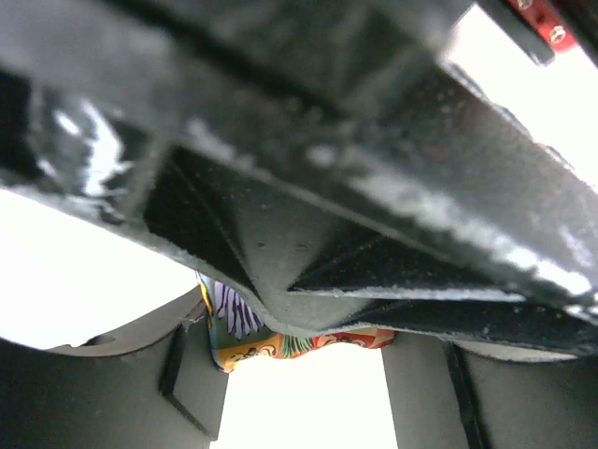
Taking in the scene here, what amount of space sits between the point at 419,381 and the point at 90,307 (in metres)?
0.151

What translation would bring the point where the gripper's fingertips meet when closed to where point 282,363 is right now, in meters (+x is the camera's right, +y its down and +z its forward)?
(-0.011, 0.046, 0.022)

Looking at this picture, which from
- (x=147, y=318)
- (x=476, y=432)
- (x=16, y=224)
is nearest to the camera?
(x=476, y=432)

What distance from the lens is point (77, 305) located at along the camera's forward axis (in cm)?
16.8

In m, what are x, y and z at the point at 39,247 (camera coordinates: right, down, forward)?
(-0.119, 0.010, 0.163)

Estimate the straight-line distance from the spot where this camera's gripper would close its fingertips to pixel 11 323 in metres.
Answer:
0.142

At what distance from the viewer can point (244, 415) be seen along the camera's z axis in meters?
0.176

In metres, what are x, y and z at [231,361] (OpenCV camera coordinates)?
(-0.022, 0.041, 0.111)

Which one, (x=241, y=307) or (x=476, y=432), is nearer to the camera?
(x=476, y=432)

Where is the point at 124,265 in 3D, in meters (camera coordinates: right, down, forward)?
(-0.081, 0.018, 0.164)

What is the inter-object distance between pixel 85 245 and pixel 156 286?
0.036 meters

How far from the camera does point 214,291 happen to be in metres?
0.109

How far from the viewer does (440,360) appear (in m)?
0.070

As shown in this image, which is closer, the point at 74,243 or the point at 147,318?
the point at 147,318

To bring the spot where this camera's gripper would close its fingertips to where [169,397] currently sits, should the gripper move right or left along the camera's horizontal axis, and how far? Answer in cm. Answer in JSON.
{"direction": "left", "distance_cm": 2.8}

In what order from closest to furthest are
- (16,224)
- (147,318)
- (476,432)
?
1. (476,432)
2. (147,318)
3. (16,224)

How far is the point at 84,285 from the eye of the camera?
0.166 meters

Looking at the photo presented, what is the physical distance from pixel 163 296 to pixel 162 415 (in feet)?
0.337

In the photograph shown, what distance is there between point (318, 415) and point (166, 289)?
0.309 ft

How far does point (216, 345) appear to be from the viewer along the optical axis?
10.6 cm

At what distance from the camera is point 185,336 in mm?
82

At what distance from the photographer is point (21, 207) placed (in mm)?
160

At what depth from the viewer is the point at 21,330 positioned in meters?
0.170

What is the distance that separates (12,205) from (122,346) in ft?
0.444

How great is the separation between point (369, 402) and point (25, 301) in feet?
0.552

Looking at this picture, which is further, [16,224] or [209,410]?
[16,224]

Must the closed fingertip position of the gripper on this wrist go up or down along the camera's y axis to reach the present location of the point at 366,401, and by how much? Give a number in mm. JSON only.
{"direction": "down", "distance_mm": 65}
